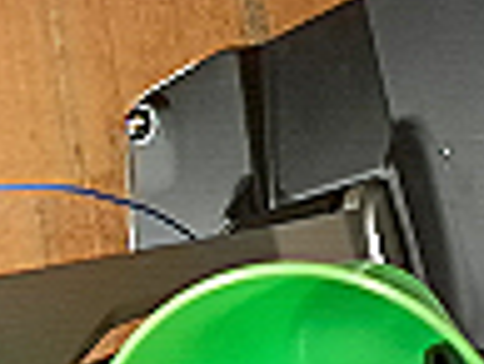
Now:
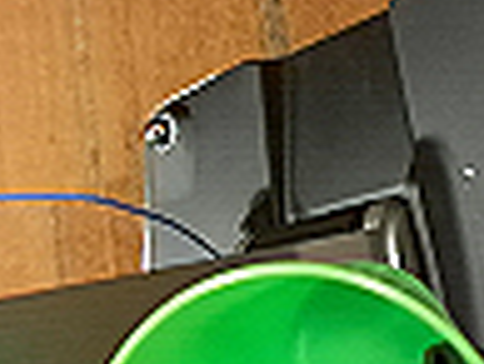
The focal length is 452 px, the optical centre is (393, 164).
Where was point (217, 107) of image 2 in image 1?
[196, 96]
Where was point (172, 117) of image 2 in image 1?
[151, 107]
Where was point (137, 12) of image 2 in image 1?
[113, 3]
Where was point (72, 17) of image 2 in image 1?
[48, 10]
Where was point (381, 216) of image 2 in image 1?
[361, 197]
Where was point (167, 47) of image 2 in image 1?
[146, 37]
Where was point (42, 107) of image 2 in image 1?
[21, 103]
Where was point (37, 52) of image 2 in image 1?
[13, 47]
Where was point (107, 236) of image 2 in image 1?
[94, 231]
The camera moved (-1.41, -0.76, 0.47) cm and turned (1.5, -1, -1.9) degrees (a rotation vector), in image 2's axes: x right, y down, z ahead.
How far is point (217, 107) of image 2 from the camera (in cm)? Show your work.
Same point in image 1: (196, 96)
Lens distortion: small
With the camera's turn undone = (196, 96) rotated by (-1.5, 1, 1.9) degrees = (208, 102)
Disparity in x = 208 - 217 = -9 px, too small to triangulate
Depth by eye ≈ 59.8 cm
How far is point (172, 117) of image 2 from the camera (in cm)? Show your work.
Same point in image 1: (151, 107)
Lens distortion: small
With the camera's turn undone = (151, 107) rotated by (-1.5, 1, 1.9) degrees = (164, 112)
Disparity in x = 164 - 172 = -8 px, too small to triangulate
Depth by eye ≈ 61.9 cm
